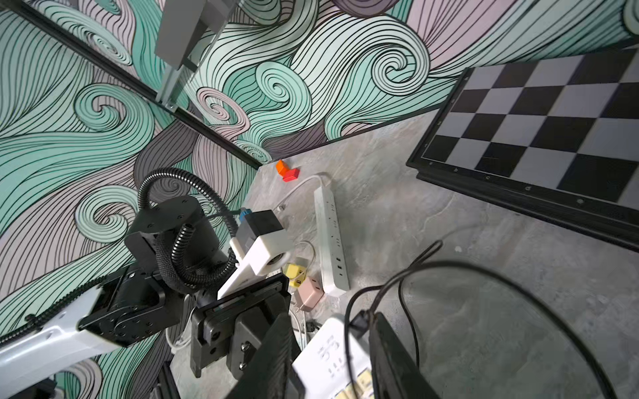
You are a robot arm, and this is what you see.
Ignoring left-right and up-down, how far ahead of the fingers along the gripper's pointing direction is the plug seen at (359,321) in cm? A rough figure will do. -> 4 centimeters or so.
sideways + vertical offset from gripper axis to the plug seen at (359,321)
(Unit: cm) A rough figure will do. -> Move 2 centimeters right and 5 centimeters down.
